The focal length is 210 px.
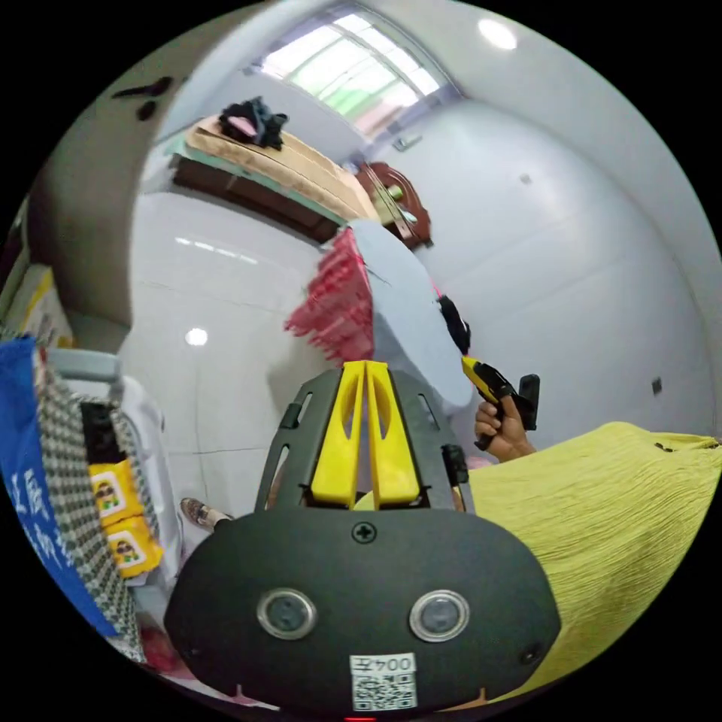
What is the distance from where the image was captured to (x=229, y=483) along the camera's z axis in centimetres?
79.7

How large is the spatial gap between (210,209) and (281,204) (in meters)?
0.655

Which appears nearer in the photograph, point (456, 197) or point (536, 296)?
point (536, 296)

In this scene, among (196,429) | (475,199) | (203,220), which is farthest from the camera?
(475,199)

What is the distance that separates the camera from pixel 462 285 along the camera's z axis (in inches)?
68.60

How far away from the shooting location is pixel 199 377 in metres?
0.875

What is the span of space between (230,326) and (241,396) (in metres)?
0.432

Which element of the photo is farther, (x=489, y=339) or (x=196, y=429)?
(x=489, y=339)

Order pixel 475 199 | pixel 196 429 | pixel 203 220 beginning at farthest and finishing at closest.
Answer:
pixel 475 199 > pixel 203 220 > pixel 196 429

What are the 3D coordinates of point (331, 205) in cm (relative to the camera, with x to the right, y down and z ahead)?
(-30.9, -151.2, 162.0)

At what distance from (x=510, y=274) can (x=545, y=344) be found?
2.206ft

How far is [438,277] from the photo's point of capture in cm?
191.3

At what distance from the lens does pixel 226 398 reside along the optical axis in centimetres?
94.6

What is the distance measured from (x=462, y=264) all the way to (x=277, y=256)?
1.693 m

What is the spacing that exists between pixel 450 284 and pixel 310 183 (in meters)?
1.577

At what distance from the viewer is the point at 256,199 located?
1401 millimetres

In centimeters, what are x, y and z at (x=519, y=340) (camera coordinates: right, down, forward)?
(121.6, -21.1, 138.3)

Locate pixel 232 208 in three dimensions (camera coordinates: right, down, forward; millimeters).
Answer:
(-1175, -1407, 1328)

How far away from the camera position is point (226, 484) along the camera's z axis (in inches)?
30.87

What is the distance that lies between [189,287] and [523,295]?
2398 mm

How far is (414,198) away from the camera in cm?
211.4

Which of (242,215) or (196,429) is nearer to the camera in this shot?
(196,429)

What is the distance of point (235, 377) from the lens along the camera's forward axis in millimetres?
1020
